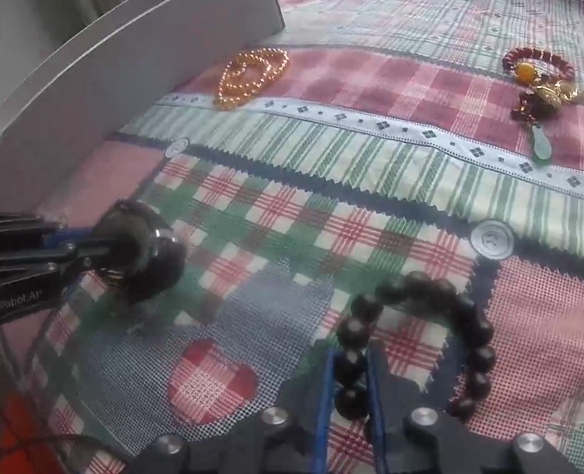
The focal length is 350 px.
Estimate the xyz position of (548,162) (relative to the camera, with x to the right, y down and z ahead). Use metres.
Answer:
(0.156, -0.050, 0.166)

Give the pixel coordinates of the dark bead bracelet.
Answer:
(425,335)

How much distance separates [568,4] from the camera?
0.896 feet

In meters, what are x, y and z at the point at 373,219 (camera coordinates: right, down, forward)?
(0.043, -0.010, 0.179)

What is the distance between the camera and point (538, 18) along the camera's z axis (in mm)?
265

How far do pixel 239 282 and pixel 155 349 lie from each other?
0.202 ft

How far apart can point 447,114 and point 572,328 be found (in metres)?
0.16

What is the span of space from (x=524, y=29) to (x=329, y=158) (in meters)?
0.28

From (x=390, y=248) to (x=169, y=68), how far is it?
0.31 meters

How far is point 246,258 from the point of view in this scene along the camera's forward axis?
0.622ft

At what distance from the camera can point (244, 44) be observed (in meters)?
0.35

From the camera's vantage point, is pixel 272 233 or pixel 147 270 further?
pixel 272 233

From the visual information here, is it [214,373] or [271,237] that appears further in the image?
[271,237]

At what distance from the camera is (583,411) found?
9.3 centimetres

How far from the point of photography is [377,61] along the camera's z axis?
0.27 metres

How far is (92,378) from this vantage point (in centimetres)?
17.2

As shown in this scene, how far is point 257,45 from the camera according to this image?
351 millimetres

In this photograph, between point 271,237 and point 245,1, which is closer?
point 271,237
